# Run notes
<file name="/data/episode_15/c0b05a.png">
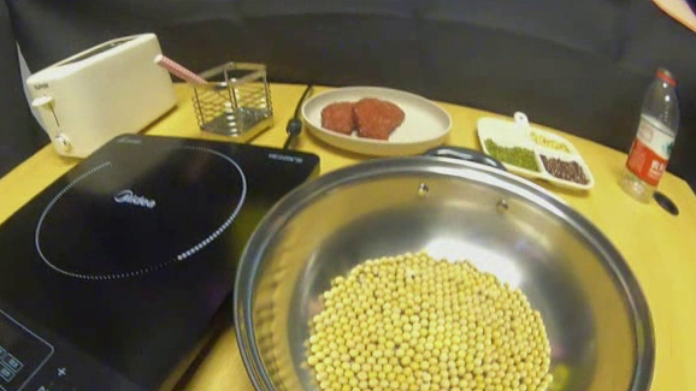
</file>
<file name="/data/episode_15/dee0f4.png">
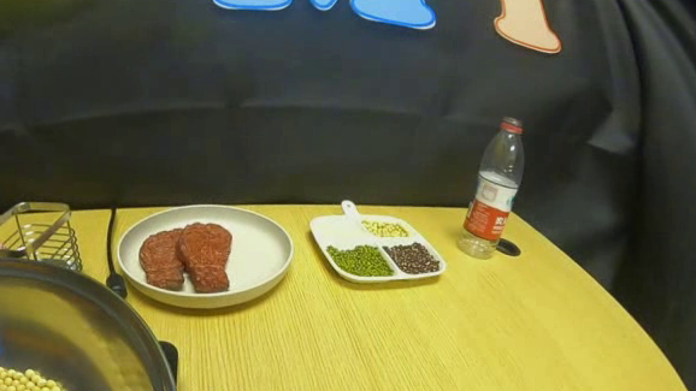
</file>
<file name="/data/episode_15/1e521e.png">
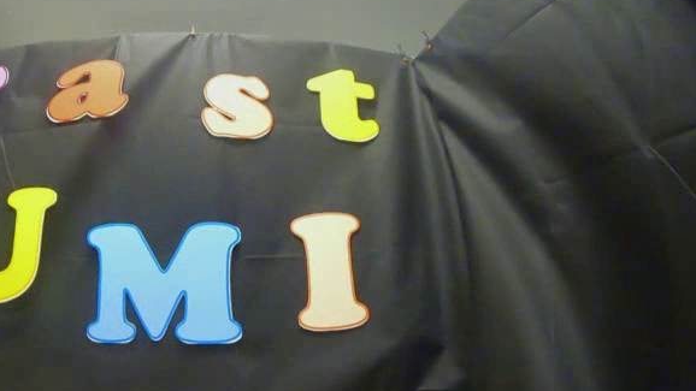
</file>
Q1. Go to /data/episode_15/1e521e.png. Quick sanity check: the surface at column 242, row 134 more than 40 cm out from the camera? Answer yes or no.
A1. Yes.

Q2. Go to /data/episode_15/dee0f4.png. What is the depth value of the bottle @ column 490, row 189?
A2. I'd say 53.6 cm.

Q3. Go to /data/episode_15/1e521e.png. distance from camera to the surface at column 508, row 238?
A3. Somewhere near 79.1 cm.

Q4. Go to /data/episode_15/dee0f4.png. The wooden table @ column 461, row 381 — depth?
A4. Maybe 32.6 cm.

